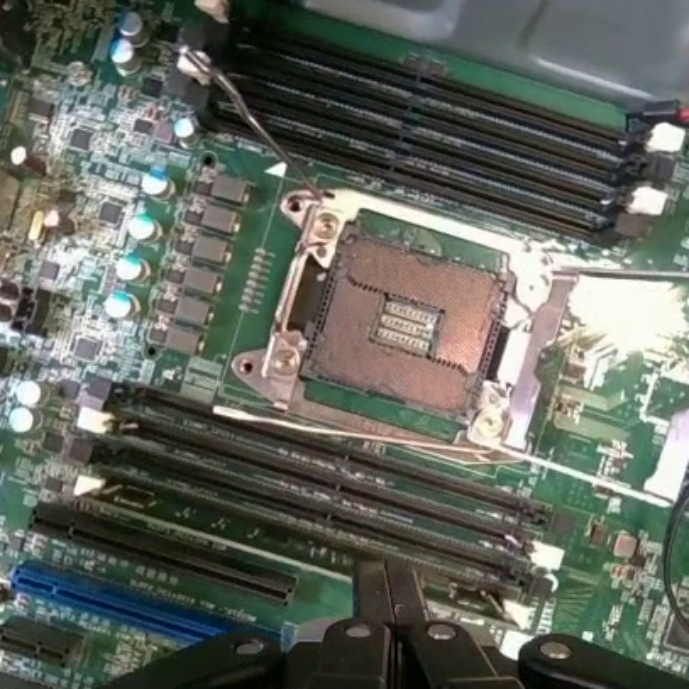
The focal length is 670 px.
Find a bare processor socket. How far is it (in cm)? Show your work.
Location: (395, 320)
Edge pixels: (324, 303), (489, 348)
Size in the image = sqrt((489 - 324)**2 + (348 - 303)**2) = 171 px
Actual size ~ 5.6 cm
Depth = focal length * actual size / size in the image = 670 * 5.6 / 171 = 21.9 cm
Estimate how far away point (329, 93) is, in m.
0.218
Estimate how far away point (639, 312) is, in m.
0.221
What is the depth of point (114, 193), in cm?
22.2
